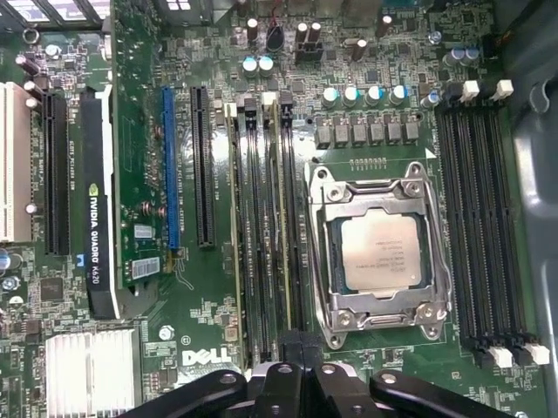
A laser rangefinder at the camera fires one pulse that strikes both the processor socket and the wide black card located at (98,217). Does the reflection off the processor socket come back earlier?
=> No
If a divider were set up midway between the processor socket and the wide black card located at (98,217), which compartment would the processor socket end up in, from the camera's view: right or left?
=> Right
Drawing a vertical line through the processor socket, how many of the wide black card located at (98,217) and the processor socket lie strictly to its left in the picture: one or none?
=> One
Adding atmospheric haze in post, where far objects fade toward gray, which of the wide black card located at (98,217) or the processor socket would fade more toward gray?
=> The processor socket
